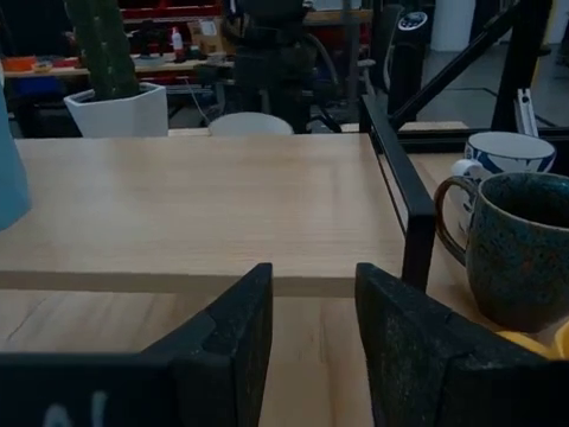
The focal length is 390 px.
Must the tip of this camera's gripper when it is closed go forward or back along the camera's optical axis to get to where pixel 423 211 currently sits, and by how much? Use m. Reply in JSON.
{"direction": "forward", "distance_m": 0.036}

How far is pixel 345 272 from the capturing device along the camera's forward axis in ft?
0.549

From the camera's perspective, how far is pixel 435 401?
0.063 meters

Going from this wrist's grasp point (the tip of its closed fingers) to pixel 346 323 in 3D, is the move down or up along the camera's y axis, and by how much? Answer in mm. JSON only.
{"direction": "down", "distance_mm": 77}

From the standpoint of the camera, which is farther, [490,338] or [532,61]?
[532,61]

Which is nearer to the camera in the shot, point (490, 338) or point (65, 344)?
point (490, 338)

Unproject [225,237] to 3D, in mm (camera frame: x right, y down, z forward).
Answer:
(-30, 12, 194)

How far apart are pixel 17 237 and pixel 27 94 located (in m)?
2.920

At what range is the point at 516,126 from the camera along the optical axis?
63.7 cm

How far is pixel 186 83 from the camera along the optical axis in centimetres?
337.8

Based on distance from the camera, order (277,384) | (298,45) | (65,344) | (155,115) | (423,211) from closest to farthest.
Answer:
(423,211) < (277,384) < (65,344) < (298,45) < (155,115)

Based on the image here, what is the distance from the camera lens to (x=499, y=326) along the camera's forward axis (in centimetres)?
32.8

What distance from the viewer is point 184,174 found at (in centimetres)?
26.5

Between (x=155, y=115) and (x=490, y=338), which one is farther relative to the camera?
(x=155, y=115)

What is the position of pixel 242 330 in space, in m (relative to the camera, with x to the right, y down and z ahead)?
(-0.007, 0.020, 0.066)

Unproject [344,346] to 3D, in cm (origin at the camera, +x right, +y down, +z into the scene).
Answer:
(4.9, 11.0, 31.6)

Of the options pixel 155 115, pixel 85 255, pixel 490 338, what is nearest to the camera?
pixel 490 338

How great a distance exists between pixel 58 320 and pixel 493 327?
0.387 meters

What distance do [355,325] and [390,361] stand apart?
0.266m

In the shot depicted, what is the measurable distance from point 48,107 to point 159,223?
2869 millimetres

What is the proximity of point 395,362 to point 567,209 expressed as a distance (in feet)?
1.051

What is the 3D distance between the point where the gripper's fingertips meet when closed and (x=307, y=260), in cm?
6.7

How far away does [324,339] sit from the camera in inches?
12.69

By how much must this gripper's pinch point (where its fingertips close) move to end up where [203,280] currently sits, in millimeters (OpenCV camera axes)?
(-47, 10, 62)

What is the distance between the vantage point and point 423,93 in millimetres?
639

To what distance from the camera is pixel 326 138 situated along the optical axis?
32.3 cm

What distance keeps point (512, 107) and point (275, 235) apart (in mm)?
610
